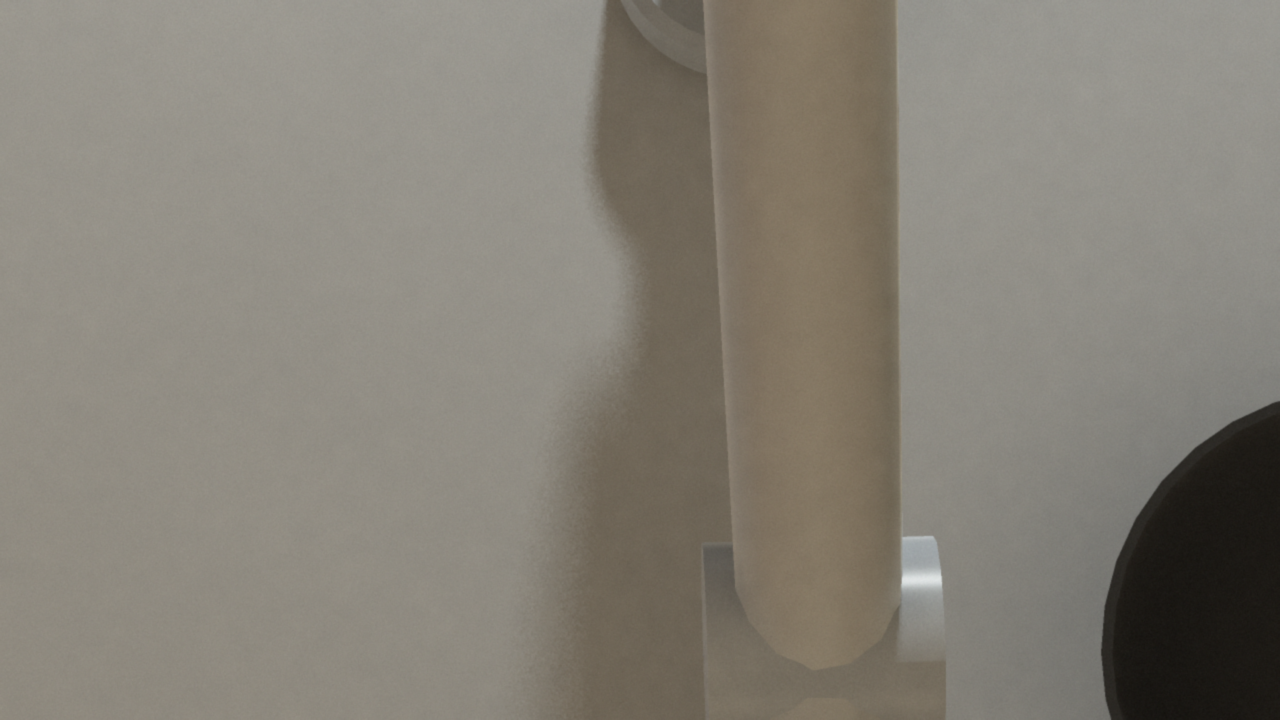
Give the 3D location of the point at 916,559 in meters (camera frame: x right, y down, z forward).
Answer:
(0.070, 0.050, 1.079)

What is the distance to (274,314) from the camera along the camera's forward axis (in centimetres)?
119.8

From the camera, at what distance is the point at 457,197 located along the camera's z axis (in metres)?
1.20

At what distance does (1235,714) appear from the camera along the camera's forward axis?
118.0 cm

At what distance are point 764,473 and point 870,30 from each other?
14.5cm

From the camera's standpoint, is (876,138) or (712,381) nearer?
(876,138)

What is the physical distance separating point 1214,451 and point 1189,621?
0.06m

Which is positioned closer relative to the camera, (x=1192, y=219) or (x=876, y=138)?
(x=876, y=138)

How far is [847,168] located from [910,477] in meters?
0.27

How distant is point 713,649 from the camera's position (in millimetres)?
1067

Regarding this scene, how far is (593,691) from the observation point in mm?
1185

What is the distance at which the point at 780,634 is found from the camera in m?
1.06

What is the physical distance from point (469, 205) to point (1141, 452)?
0.656 feet

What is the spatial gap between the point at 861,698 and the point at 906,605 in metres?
0.03

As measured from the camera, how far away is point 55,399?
119.5 cm

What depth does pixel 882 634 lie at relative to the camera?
1.07 metres

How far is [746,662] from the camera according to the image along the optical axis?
1066 millimetres

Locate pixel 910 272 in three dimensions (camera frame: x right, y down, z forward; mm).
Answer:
(76, -24, 1200)

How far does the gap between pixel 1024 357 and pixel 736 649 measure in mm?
171

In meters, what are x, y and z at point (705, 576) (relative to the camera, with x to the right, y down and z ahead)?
(0.016, 0.054, 1.074)
